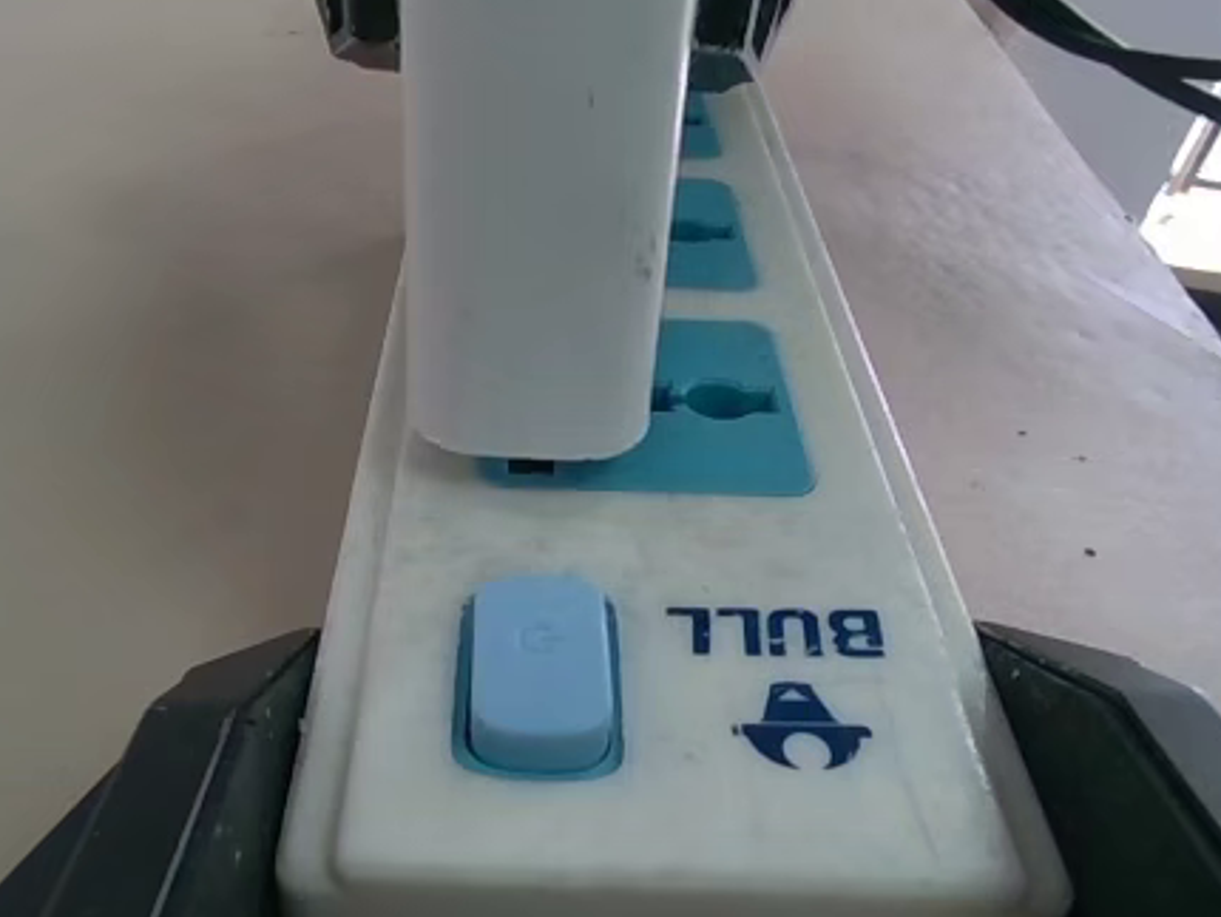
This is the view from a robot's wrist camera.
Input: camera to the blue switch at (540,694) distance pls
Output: Approx. 8.4 cm.
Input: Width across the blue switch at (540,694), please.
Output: Approx. 1.2 cm.
